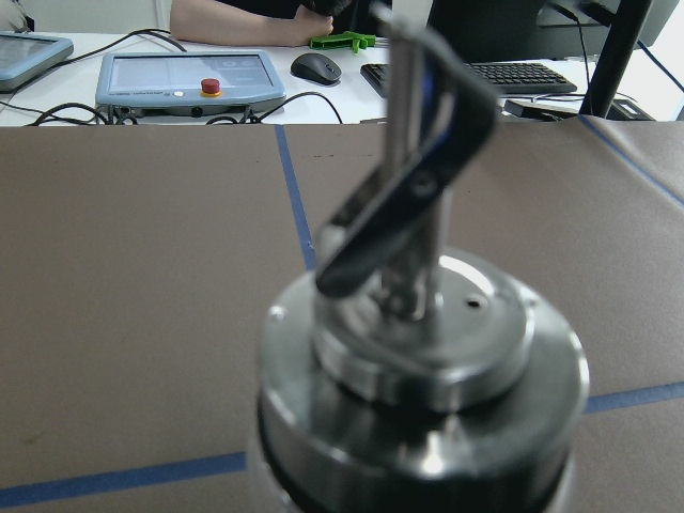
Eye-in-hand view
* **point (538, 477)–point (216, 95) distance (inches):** 30
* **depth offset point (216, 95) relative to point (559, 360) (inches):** 25
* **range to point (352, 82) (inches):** 39
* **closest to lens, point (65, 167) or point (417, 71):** point (417, 71)
